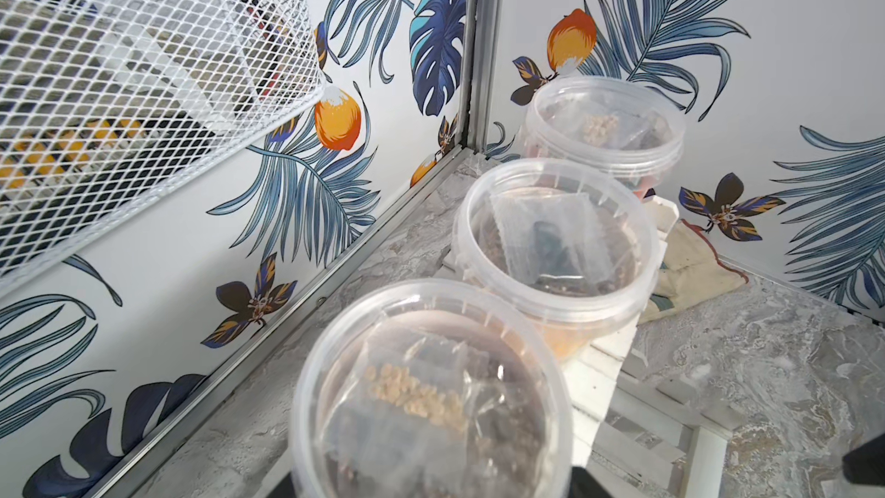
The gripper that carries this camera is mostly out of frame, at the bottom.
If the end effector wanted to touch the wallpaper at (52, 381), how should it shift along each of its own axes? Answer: 34.0 centimeters to the left / 13.2 centimeters down / 19.0 centimeters forward.
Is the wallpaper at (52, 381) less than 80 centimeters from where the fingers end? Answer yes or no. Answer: Yes.
